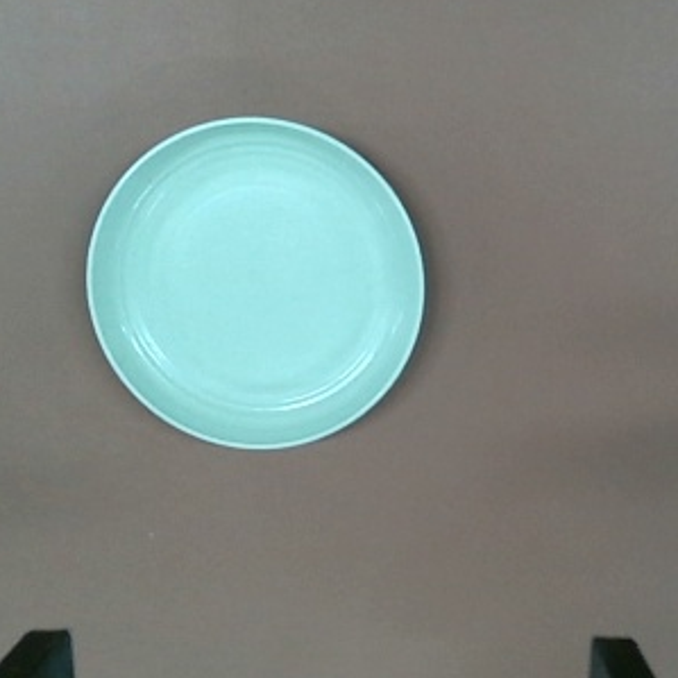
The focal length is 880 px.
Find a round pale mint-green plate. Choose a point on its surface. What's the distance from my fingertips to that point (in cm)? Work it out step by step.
Where the fingertips would meet: pixel (340, 656), depth ≈ 16.4 cm
Round pale mint-green plate: pixel (252, 275), depth ≈ 53.4 cm
Ahead = object depth - fingertip depth = 53.4 - 16.4 = 37.0 cm
Right of the fingertips ≈ -7.7 cm
Down from the fingertips ≈ -9.7 cm
Total distance = sqrt(ahead^2 + right^2 + down^2) = sqrt(37.0^2 + (-7.7)^2 + (-9.7)^2) = 39.0 cm
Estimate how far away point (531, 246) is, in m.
0.534
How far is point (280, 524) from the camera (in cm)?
57.8
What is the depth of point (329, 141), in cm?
49.7
